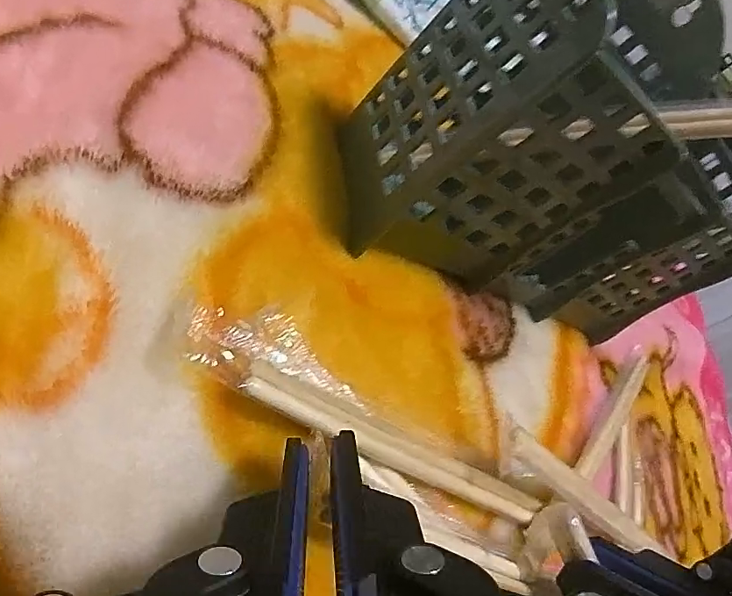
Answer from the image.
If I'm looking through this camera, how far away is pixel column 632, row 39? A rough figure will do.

Roughly 196 millimetres from the viewpoint.

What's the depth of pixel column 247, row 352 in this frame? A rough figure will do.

It's 138 millimetres away.

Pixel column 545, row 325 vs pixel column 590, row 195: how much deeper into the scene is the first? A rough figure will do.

Around 78 millimetres, I think.

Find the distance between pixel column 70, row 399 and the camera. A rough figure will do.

It's roughly 106 millimetres from the lens.

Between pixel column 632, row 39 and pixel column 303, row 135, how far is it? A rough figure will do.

The distance is about 150 millimetres.

